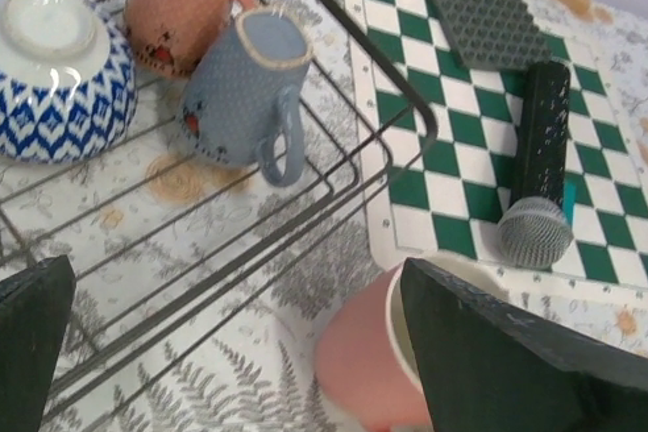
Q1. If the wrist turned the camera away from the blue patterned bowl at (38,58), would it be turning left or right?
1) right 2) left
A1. 1

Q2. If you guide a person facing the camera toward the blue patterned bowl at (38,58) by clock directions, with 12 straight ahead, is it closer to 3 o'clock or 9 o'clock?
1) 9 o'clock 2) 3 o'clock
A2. 2

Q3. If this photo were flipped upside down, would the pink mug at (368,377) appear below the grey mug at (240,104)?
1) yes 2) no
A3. 2

